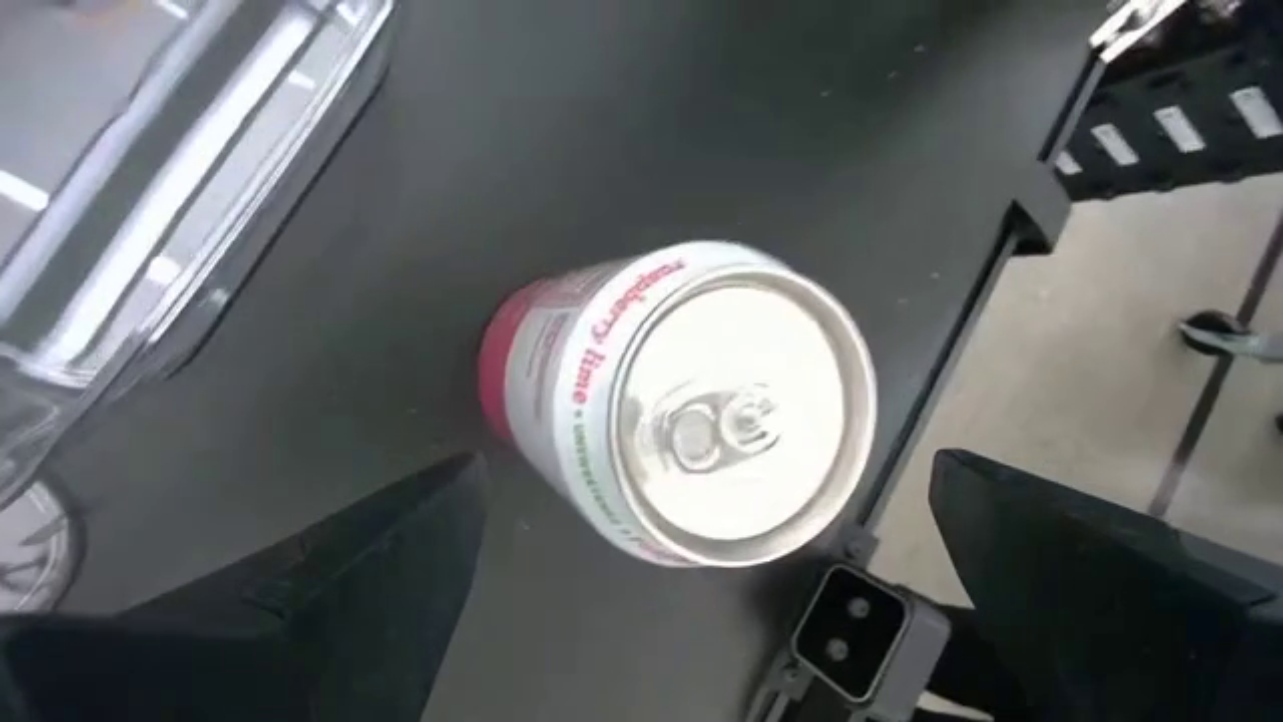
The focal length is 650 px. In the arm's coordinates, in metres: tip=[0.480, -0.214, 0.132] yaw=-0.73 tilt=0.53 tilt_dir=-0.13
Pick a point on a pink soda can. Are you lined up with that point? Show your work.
Pink soda can: at (682, 414)
Where the gripper would land: (694, 477)
Error right in the image ≈ -0.002 m
Error up in the image ≈ 0.011 m
Image right, in the arm's axes = (cos(yaw), sin(yaw)) = (cos(-0.73), sin(-0.73)) = (0.745, -0.667)
Image up, in the arm's axes = (-sin(yaw), cos(yaw)) = (0.667, 0.745)
Move = error right · image right + error up · image up = -0.002 · (0.745, -0.667) + 0.011 · (0.667, 0.745) = (0.006, 0.010) m
Goal = tip + move = (0.480, -0.214) + (0.006, 0.010) = (0.486, -0.204) m
Distance to move = √(0.006² + 0.010²) = 0.012 m
Lined up (within 0.02 m)? 0.012 < 0.02, so yes
